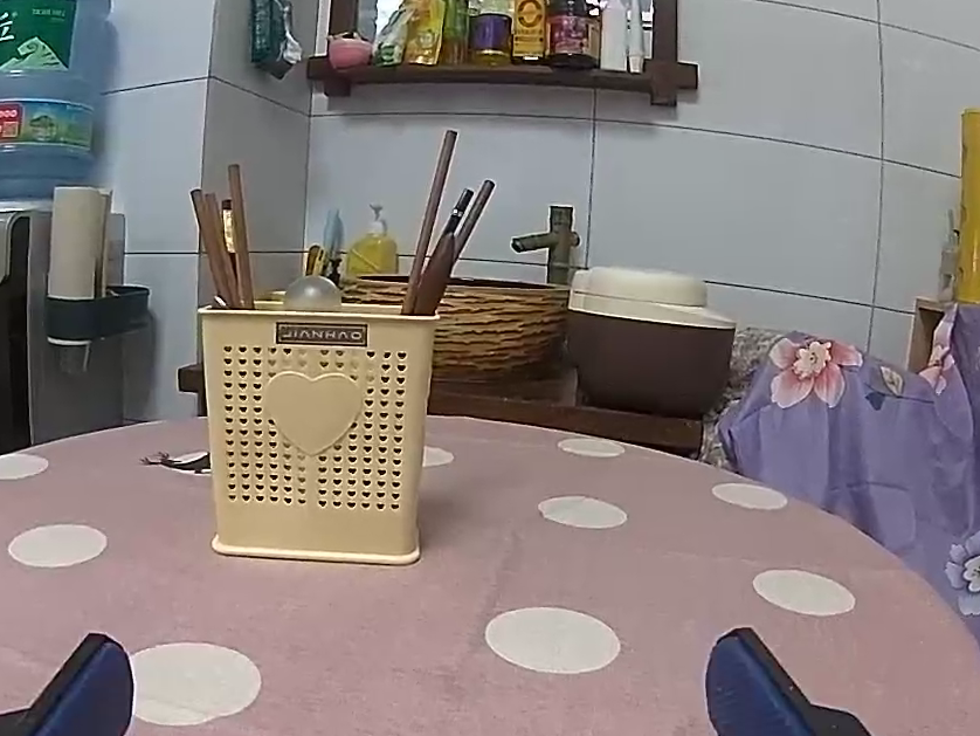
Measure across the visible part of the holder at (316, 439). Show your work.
True span ≈ 13.0 cm
Opposite edges: (209, 426), (424, 440)
Span in the image = √((424 − 209)² + (440 − 426)²) = 215 px
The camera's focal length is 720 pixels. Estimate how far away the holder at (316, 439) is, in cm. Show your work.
Distance = focal length × true span ÷ span in the image = 720 × 13.0 ÷ 215 = 43.5 cm
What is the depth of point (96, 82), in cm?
102.2
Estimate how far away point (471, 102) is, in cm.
132.5
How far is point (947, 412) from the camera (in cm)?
83.7
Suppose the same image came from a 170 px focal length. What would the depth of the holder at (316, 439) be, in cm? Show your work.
Distance = focal length × true span ÷ span in the image = 170 × 13.0 ÷ 215 = 10.3 cm
